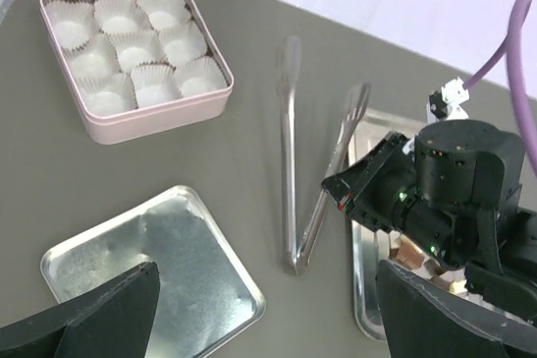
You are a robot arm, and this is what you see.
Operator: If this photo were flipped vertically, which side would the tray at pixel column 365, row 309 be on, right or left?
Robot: right
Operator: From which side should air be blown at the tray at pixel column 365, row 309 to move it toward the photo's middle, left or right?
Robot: right
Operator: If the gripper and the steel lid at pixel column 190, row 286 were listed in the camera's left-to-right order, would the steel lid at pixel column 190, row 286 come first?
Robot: yes
